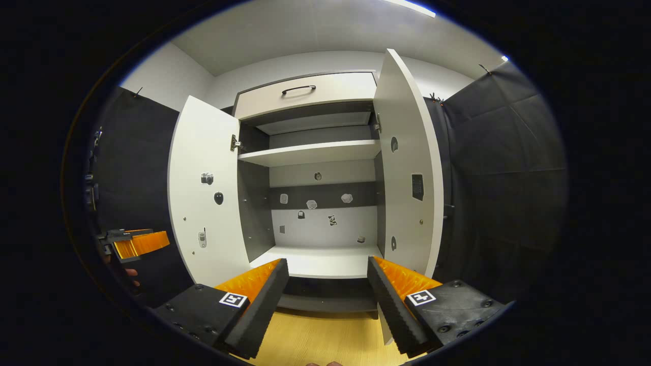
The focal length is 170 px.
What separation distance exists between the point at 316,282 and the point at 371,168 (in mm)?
704

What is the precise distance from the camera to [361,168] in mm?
708

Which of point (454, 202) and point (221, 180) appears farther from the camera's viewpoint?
point (454, 202)

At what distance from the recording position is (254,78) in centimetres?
98.2

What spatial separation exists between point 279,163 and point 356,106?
1.276 ft

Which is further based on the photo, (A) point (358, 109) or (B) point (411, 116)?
(A) point (358, 109)

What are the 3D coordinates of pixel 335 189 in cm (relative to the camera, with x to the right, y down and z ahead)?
(4.2, 1.2, 72.6)

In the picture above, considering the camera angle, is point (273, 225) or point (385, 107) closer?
point (385, 107)

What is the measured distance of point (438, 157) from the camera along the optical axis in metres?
0.160

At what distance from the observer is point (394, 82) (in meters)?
0.210

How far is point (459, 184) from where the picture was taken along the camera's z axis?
0.755m

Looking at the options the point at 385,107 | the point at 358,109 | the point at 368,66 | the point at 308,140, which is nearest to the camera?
the point at 385,107

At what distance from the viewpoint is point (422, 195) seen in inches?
7.61

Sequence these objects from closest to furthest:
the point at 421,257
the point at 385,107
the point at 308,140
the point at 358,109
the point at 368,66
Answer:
1. the point at 421,257
2. the point at 385,107
3. the point at 358,109
4. the point at 308,140
5. the point at 368,66

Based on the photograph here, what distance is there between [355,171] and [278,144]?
0.381 metres

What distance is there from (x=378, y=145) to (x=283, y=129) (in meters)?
0.423

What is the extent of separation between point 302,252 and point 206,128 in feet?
2.119

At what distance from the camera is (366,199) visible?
0.711 metres

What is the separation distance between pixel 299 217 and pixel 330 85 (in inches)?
24.80

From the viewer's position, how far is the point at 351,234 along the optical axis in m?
0.721

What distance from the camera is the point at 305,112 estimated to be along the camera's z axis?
1.580 feet

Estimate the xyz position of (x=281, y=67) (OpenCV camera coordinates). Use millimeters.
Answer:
(-379, -1136, 974)

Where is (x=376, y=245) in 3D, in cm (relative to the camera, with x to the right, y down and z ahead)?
(23.4, 31.2, 69.9)
